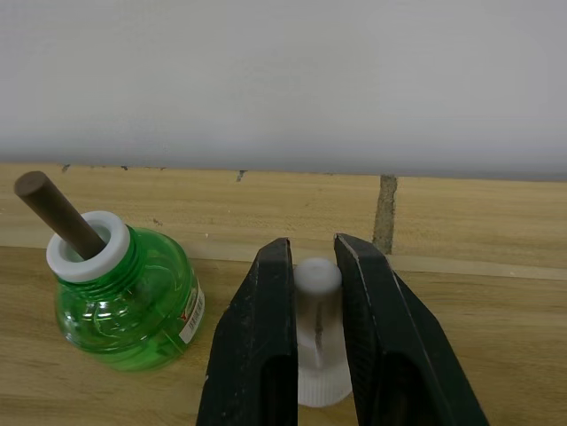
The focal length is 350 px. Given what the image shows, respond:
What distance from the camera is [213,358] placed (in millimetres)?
62

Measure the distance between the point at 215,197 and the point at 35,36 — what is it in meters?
0.141

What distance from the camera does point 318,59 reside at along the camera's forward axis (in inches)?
7.33

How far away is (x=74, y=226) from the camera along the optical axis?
94 millimetres

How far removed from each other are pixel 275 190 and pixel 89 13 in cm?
13.9

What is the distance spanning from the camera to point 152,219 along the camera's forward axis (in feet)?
0.627

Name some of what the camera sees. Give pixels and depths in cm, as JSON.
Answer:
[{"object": "white cap", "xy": [317, 342], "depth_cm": 9.3}]

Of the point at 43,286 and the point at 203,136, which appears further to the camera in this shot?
the point at 203,136

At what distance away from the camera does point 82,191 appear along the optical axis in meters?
0.208

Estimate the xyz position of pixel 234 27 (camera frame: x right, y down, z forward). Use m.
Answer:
(-0.026, -0.095, 0.180)

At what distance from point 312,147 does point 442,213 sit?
0.310 ft

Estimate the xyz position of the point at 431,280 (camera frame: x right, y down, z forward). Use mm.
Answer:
(68, 32, 159)

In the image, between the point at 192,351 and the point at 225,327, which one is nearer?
the point at 225,327

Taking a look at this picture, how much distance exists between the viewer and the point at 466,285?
6.15 inches

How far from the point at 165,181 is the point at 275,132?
77mm

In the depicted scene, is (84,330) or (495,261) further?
(495,261)

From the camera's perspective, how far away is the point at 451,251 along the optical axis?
0.552 feet

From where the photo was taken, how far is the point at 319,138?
0.750ft
